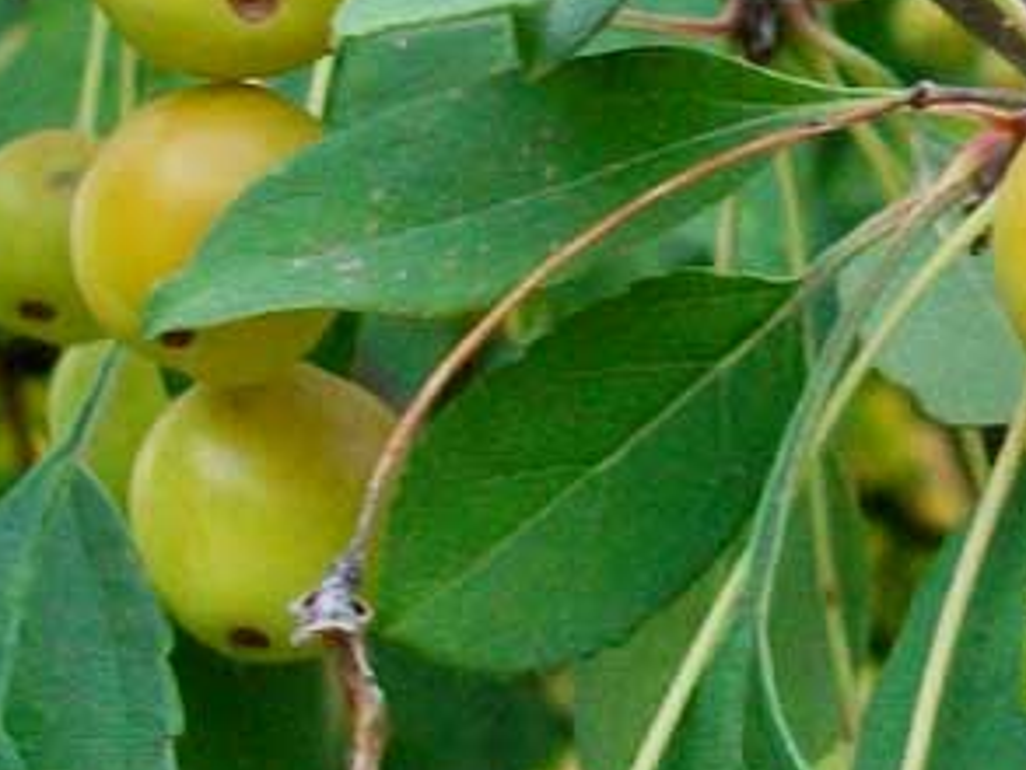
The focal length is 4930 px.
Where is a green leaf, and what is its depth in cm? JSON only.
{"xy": [484, 183], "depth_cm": 29.1}
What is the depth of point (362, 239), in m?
0.286
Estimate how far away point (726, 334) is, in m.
0.311
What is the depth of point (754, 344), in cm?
31.2
